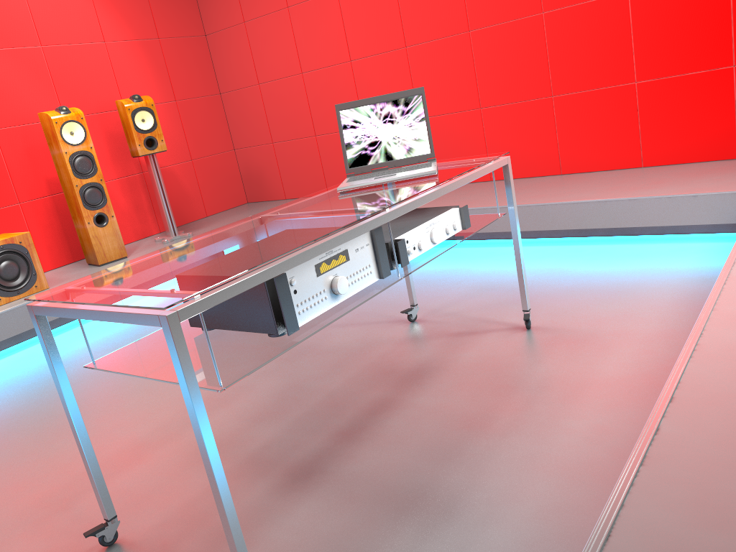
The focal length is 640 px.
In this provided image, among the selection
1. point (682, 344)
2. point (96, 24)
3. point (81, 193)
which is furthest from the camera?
point (96, 24)

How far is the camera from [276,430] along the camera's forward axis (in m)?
2.10

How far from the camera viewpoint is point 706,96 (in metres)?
3.52

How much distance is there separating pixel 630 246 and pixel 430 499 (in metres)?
2.13

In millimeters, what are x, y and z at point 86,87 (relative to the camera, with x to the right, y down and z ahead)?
(-2079, -1394, 4708)

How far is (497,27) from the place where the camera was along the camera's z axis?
13.3 feet

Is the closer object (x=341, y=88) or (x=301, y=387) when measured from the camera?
(x=301, y=387)

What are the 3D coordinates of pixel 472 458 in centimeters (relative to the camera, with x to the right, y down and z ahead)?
(28, 49, 173)

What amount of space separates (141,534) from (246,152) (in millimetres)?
4471

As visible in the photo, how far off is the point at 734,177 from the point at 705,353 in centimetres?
204

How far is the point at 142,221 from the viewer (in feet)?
16.7

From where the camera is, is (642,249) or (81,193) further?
(81,193)

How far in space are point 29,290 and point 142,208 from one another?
4.76 feet

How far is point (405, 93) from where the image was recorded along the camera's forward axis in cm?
234

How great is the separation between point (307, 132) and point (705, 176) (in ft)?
10.0

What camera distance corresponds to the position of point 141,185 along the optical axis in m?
5.08

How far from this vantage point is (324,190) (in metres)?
2.32

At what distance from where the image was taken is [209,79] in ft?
18.4

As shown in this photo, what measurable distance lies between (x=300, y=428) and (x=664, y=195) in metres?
2.12

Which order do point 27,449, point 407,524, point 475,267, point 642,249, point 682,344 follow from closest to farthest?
point 407,524 < point 682,344 < point 27,449 < point 642,249 < point 475,267

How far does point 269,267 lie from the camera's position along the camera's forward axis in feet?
4.54

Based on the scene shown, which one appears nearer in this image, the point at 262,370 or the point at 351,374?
the point at 351,374

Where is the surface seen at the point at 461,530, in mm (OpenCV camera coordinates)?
(215, 585, 1463)
